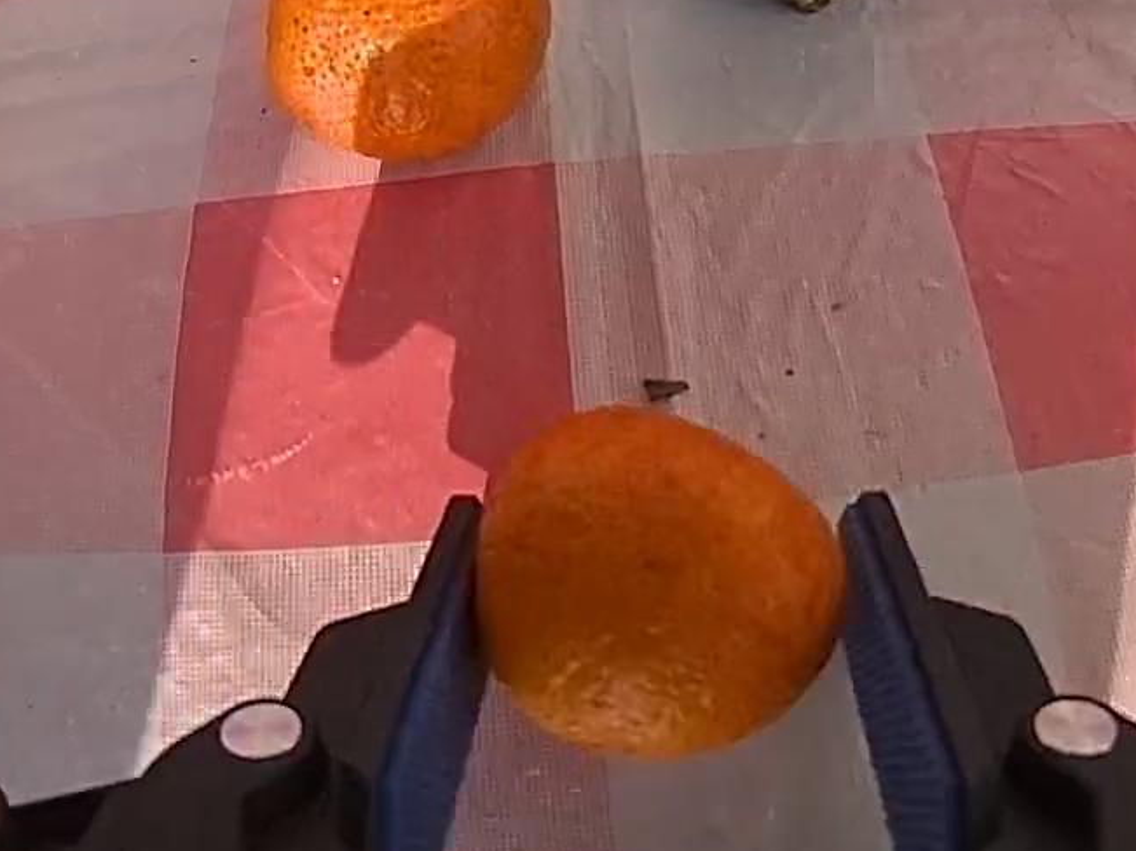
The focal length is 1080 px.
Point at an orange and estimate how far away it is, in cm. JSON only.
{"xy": [655, 578], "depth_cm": 9.4}
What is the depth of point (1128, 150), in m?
0.162
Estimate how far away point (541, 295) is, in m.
0.147
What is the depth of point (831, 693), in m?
0.120
